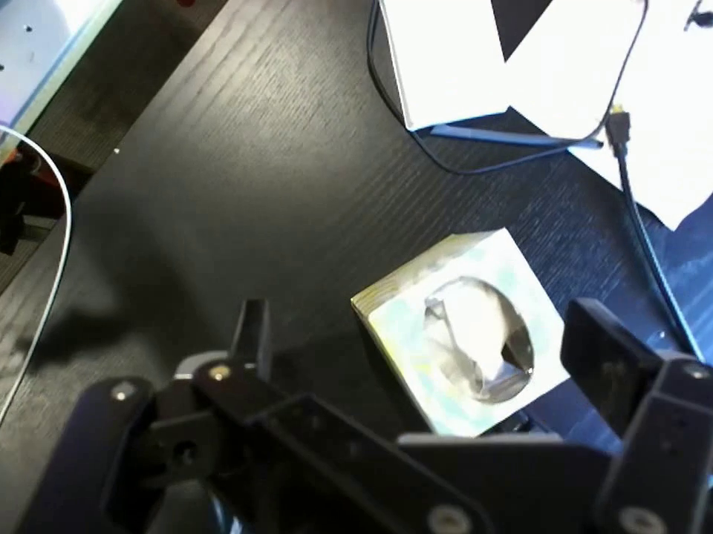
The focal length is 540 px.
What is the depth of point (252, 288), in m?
0.50
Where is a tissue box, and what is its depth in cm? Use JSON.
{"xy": [458, 316], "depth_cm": 38.0}
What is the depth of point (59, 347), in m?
0.50
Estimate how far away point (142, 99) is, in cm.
120.6
